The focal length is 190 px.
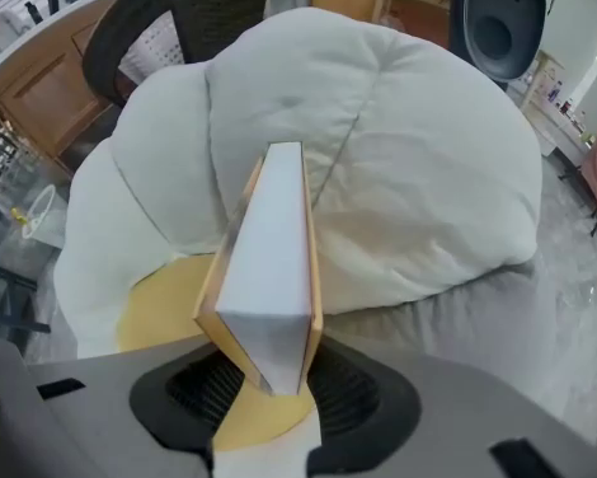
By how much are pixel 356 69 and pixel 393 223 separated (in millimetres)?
170

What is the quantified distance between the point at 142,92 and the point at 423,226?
449 millimetres

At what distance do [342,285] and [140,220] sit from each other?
0.40 metres

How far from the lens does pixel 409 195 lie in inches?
6.71

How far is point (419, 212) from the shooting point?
0.556 feet

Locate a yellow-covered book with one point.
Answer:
(272, 271)

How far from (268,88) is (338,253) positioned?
21.5 cm

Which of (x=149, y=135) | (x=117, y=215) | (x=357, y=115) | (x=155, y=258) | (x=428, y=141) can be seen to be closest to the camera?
(x=428, y=141)

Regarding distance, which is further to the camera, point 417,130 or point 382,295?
point 382,295

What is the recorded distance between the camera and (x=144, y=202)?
30.6cm

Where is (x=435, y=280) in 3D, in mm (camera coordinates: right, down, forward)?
(146, 43, 185)

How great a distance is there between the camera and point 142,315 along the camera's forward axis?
287 mm

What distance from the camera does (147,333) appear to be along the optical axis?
0.27 m

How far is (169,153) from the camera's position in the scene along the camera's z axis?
26.1 cm

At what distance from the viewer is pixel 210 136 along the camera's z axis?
0.25 m

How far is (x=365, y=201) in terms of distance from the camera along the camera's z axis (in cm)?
19.8

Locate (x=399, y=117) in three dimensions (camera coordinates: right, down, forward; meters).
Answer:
(0.102, -0.118, 0.163)

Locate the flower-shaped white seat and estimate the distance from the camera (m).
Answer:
(399, 174), 0.172 m

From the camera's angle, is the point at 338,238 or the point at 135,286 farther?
the point at 135,286
